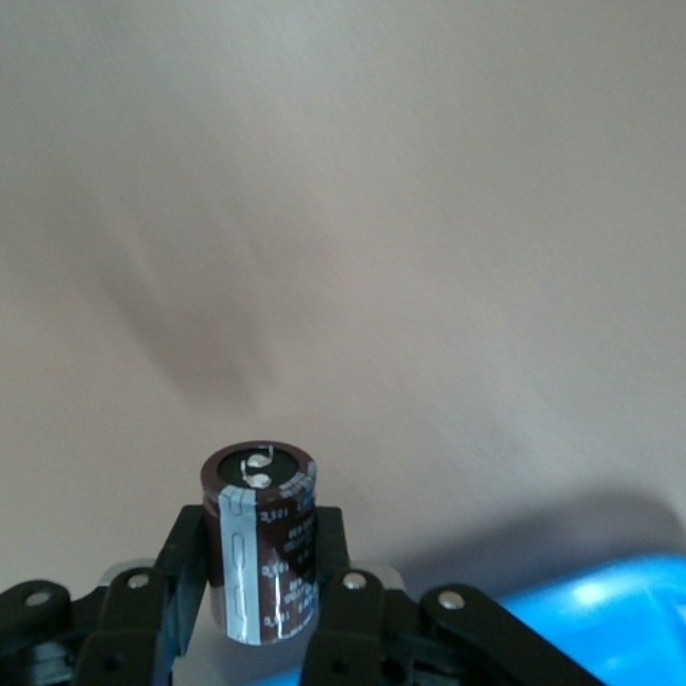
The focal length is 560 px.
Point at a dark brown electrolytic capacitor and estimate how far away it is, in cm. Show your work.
Pixel: (259, 536)
Endpoints: (255, 441), (274, 642)
Span in the image = √((274 − 255)² + (642 − 441)²) = 202 px
Real span ≈ 5.3 cm
Distance from the camera = focal length × real span / span in the image = 560 × 5.3 / 202 = 14.7 cm
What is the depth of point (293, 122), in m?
0.204
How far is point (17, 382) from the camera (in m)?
0.239
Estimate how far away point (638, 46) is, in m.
0.189
